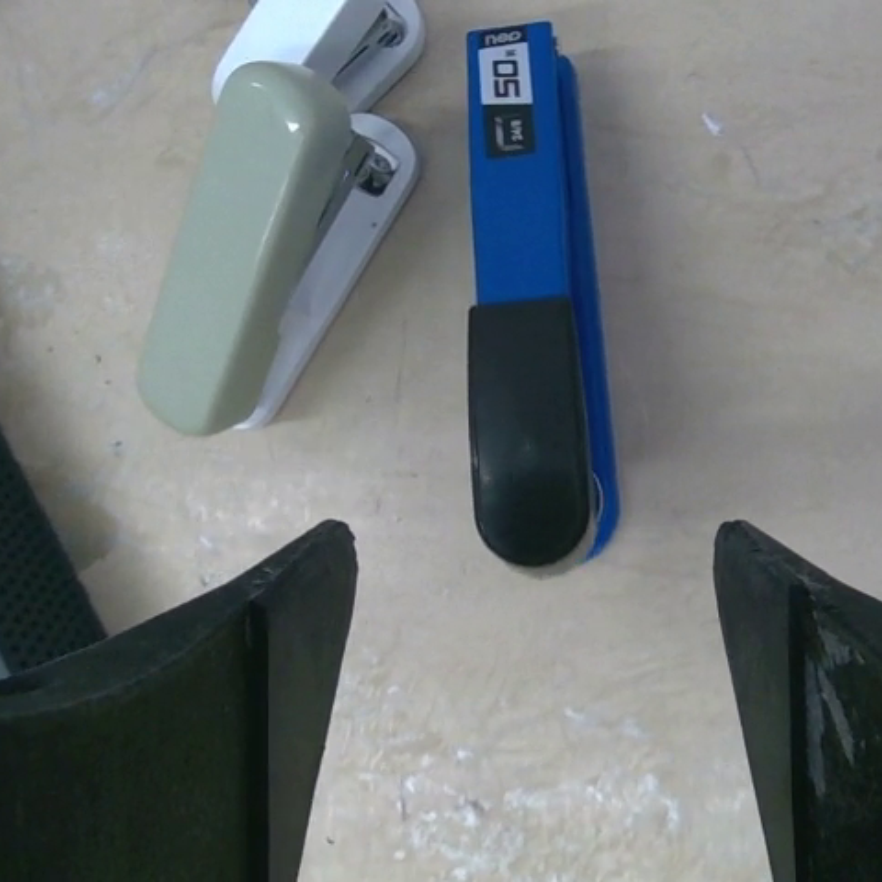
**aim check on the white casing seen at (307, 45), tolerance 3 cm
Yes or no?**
no

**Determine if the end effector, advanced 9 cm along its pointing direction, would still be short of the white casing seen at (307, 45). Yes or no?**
yes

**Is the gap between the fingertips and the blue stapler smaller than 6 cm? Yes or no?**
yes

